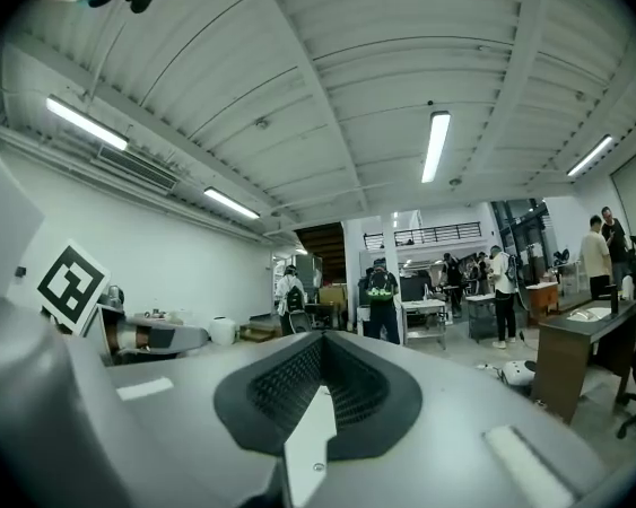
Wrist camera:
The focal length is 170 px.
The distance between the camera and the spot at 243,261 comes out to 4.54 metres.
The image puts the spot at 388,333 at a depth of 2.22 metres.
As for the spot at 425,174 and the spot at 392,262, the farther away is the spot at 392,262.
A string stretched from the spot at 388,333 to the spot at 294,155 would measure 2.83 metres.
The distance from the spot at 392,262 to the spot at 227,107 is 3.37 metres.
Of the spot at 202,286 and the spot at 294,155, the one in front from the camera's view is the spot at 294,155.
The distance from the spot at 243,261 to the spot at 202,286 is 1.36 metres.
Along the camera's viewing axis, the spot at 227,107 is 1.33 metres out.
